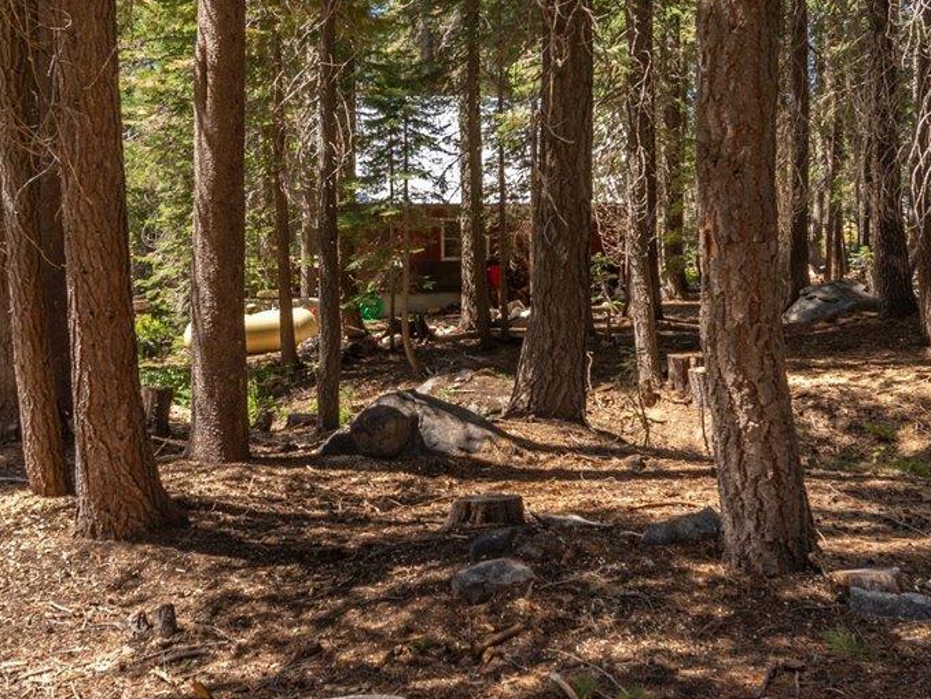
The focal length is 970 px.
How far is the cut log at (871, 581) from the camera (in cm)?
449.2
